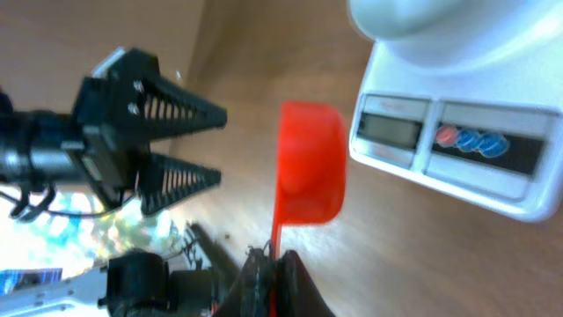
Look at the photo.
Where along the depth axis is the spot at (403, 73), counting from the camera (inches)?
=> 9.2 in
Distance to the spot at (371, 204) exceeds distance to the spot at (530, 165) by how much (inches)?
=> 4.1 in
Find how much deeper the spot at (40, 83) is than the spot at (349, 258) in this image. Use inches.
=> 17.3 in
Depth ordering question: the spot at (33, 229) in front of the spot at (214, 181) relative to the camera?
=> no
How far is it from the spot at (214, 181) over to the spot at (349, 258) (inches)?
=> 6.0 in
